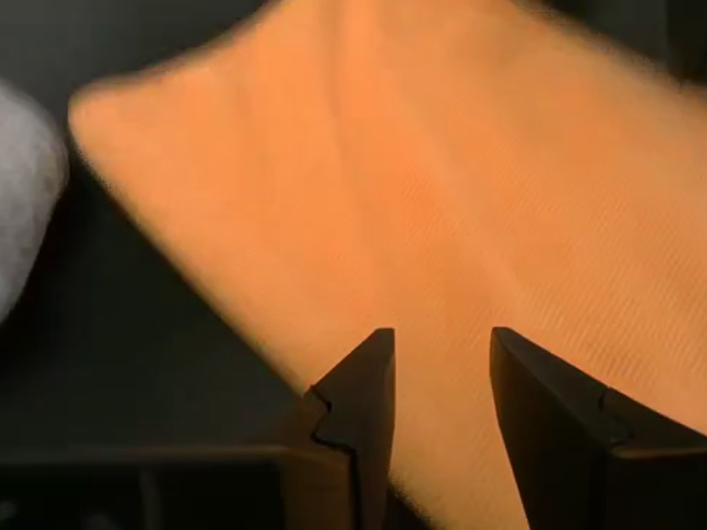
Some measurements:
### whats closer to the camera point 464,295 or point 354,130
point 464,295

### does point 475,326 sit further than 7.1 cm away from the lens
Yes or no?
yes

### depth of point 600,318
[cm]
about 13.9 cm

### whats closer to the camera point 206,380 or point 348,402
point 348,402

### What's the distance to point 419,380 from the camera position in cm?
about 13.7 cm

